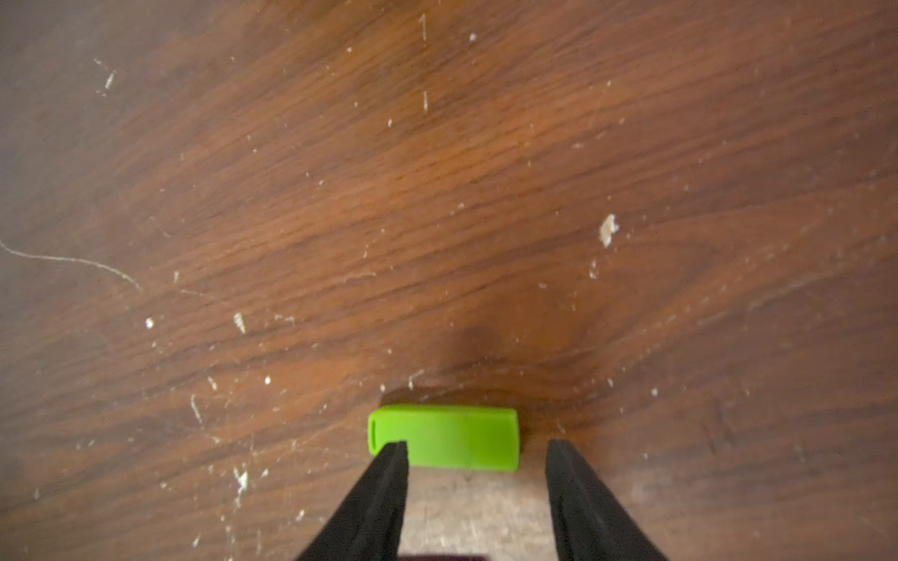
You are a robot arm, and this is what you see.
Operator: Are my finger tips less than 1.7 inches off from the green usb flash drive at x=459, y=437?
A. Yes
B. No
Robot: A. Yes
